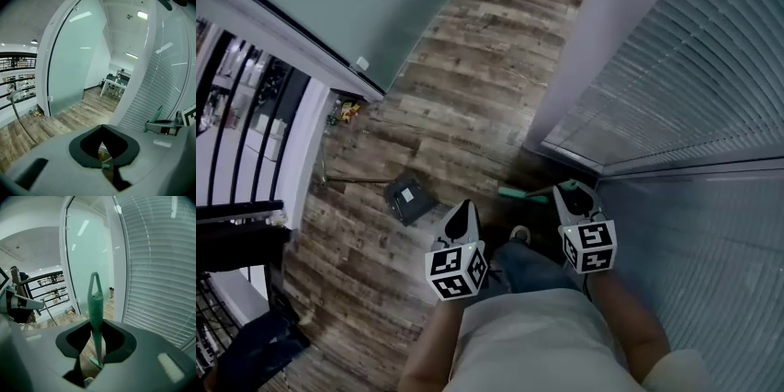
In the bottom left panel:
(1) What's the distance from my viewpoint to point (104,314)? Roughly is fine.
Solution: The camera is separated from point (104,314) by 1170 mm.
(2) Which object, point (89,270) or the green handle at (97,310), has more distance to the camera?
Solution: Between point (89,270) and the green handle at (97,310), the one lying at greater depth is point (89,270).
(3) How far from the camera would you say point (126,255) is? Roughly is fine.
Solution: Looking through the camera, point (126,255) is about 181 mm away.
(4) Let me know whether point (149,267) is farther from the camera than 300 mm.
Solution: No.
